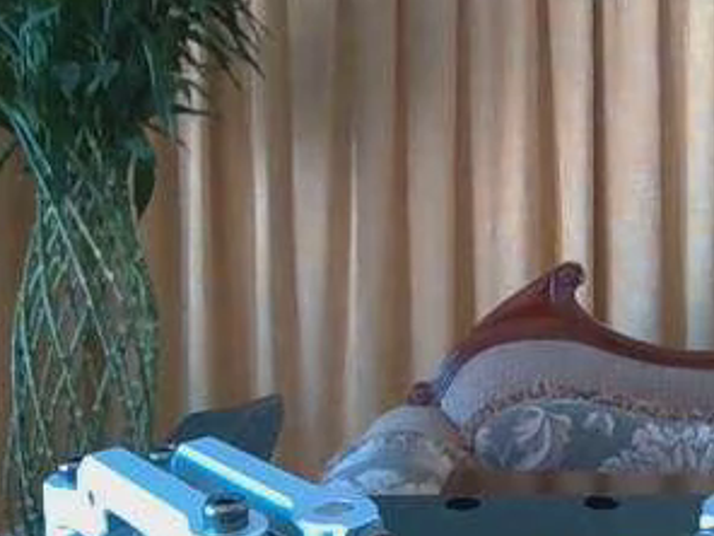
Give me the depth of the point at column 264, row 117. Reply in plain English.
The camera is separated from the point at column 264, row 117 by 2.67 m.
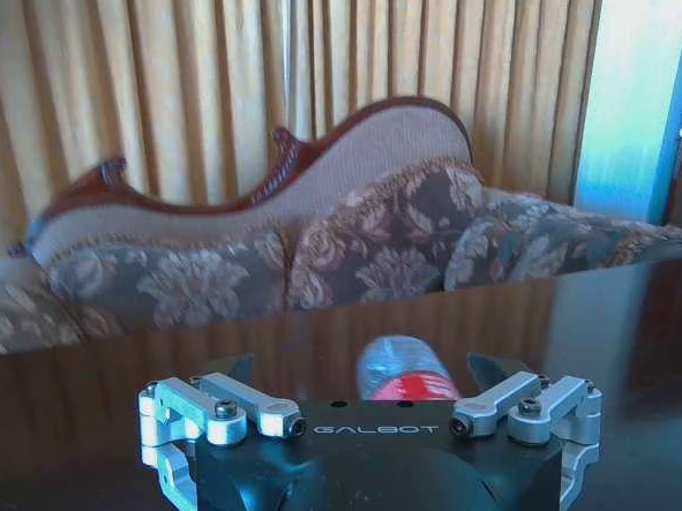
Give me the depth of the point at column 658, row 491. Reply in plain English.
The camera is separated from the point at column 658, row 491 by 0.28 m.
